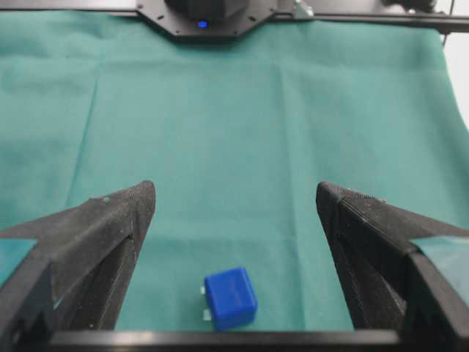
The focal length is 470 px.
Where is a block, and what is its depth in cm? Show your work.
Location: (231, 298)
Edges: (207, 303), (254, 294)
Apparent size = √((254 − 207)² + (303 − 294)²) = 48 px
Physical size ≈ 4.1 cm
Depth = focal length × physical size ÷ apparent size = 470 × 4.1 ÷ 48 = 40.1 cm
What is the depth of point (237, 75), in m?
0.610
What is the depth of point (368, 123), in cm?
56.8
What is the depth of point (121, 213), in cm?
13.2
